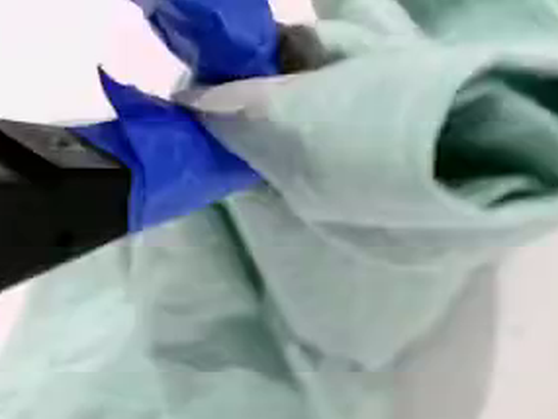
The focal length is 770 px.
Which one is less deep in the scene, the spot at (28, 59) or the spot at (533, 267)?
the spot at (533, 267)

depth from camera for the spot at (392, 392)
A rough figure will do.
approx. 0.17 m

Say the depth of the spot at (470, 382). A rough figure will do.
approx. 0.17 m

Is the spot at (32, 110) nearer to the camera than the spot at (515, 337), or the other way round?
the spot at (515, 337)

